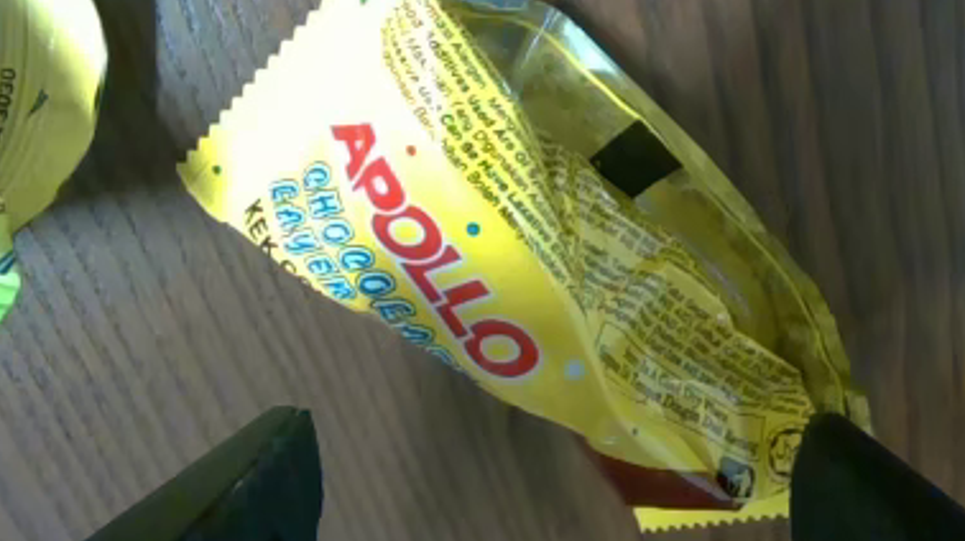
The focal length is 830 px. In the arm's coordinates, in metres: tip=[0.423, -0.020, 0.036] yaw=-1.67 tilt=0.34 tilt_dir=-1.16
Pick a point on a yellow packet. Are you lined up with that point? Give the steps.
Yellow packet: at (445, 162)
Spot straight below the gripper: (525, 418)
Gap right in the picture ≈ -0.008 m
Gap up in the picture ≈ 0.032 m
Picture right, in the arm's axes = (cos(yaw), sin(yaw)) = (cos(-1.67), sin(-1.67)) = (-0.099, -0.995)
Picture up, in the arm's axes = (-sin(yaw), cos(yaw)) = (0.995, -0.099)
Move = gap right · picture right + gap up · picture up = -0.008 · (-0.099, -0.995) + 0.032 · (0.995, -0.099) = (0.033, 0.005) m
Target = tip + move = (0.423, -0.020) + (0.033, 0.005) = (0.456, -0.015) m
Length of the move = √(0.033² + 0.005²) = 0.033 m
Lined up (within 0.02 m)? 0.033 ≥ 0.02, so no
